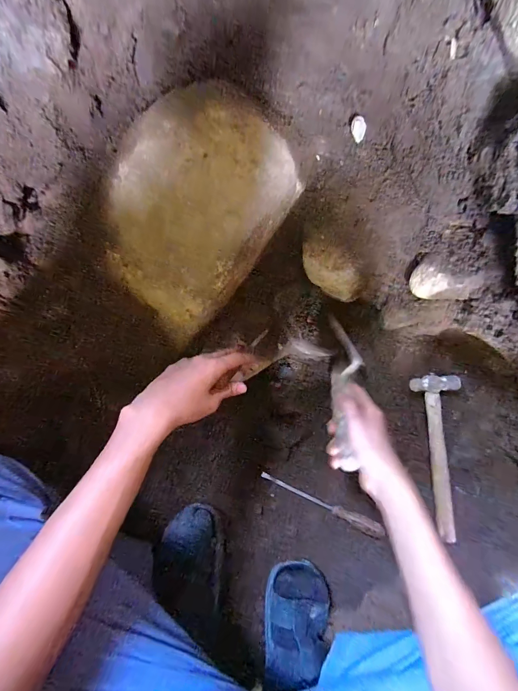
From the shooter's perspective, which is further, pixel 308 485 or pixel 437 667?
pixel 308 485

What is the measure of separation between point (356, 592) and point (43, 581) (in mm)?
502

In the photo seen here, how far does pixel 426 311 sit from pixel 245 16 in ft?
1.442

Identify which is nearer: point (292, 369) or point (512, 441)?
point (512, 441)

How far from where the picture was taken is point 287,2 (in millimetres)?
371

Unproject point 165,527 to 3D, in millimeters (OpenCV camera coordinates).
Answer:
(-154, 299, 526)

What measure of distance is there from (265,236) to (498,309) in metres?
0.324

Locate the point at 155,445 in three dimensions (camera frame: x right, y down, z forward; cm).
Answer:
(-10.1, 9.7, 31.2)

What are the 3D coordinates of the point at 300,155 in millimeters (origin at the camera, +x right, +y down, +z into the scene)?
(60, -275, 464)

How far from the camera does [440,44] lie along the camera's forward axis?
1.116ft

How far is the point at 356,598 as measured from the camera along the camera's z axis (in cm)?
54.0

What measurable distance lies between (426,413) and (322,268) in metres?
0.291

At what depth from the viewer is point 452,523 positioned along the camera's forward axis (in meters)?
0.498

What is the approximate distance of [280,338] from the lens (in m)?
0.578

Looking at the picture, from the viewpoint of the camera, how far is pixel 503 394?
0.473 m

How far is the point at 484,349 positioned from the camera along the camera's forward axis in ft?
1.600

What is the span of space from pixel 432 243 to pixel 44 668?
1.922ft

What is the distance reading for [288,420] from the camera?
0.624m

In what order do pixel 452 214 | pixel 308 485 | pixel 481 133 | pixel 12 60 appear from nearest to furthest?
pixel 12 60, pixel 481 133, pixel 452 214, pixel 308 485

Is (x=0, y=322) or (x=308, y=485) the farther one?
(x=308, y=485)

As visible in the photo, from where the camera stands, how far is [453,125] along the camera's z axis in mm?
372

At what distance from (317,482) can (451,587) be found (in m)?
0.295

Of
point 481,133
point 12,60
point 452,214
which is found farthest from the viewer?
point 452,214
